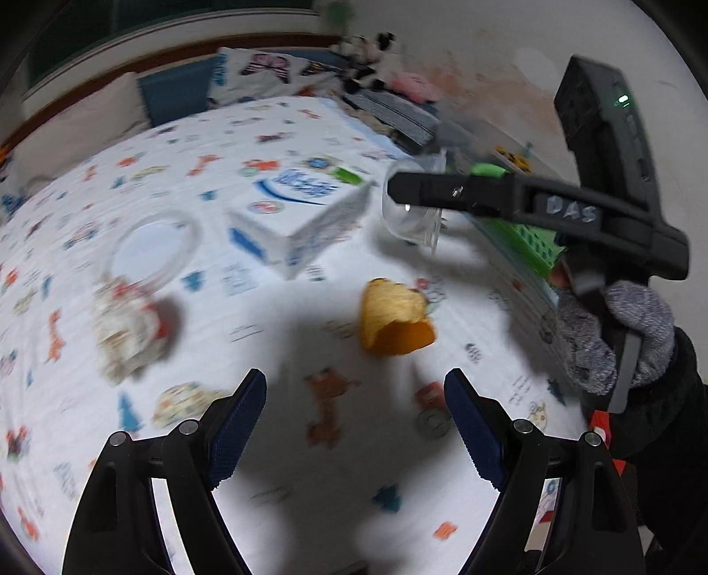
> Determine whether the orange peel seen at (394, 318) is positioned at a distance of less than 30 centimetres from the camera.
Yes
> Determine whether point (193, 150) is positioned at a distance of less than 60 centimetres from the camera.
Yes
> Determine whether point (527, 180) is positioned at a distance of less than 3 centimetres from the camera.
No
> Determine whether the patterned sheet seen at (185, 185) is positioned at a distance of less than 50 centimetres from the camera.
Yes
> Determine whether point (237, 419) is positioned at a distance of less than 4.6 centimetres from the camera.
No
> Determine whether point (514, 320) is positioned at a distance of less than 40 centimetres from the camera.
Yes
